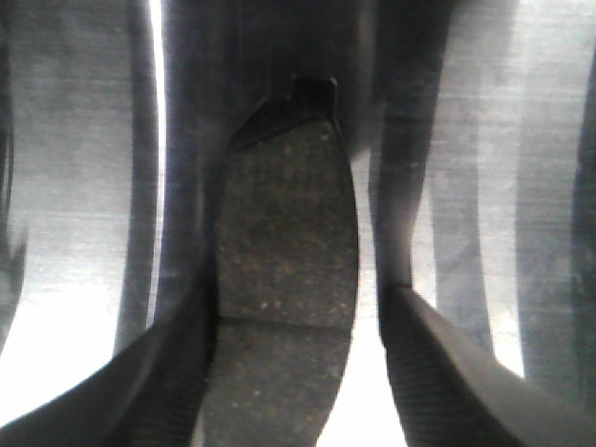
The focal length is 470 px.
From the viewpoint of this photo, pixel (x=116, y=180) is 129mm away.
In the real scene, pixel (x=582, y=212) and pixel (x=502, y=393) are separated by 76mm, point to point.
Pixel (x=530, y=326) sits 140mm from the camera.
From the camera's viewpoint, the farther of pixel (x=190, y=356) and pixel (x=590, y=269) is pixel (x=590, y=269).
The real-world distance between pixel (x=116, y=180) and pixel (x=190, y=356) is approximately 56mm.
